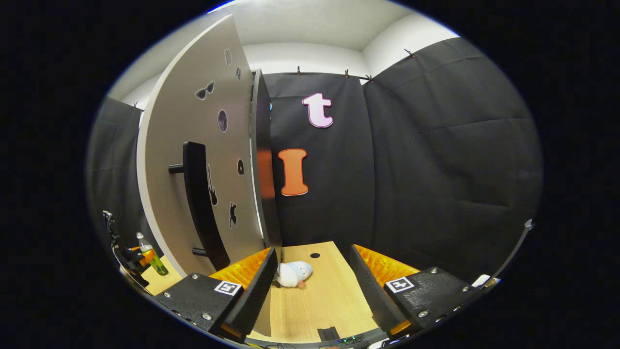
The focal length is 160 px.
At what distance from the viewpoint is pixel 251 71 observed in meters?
0.298

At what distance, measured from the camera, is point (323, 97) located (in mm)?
727

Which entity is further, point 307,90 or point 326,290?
point 307,90

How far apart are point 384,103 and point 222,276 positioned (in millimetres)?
903

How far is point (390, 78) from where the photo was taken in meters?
0.563

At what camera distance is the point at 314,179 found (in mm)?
760

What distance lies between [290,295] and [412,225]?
623 millimetres

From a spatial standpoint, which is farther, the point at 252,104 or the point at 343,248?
the point at 343,248

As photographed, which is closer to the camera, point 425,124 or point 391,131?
point 425,124

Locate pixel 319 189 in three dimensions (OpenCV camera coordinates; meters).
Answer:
(0.044, 0.065, 0.770)

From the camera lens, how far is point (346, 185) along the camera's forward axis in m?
0.787

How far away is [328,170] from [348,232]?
1.389 feet

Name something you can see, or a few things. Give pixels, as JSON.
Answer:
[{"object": "door", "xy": [193, 169]}]

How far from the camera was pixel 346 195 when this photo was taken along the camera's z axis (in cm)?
79.3

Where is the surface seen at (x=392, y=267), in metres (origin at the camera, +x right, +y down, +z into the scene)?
(0.057, 0.072, 0.081)

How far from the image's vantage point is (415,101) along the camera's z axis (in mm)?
484

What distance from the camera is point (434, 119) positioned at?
42.9 cm

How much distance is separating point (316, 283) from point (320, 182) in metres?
0.524
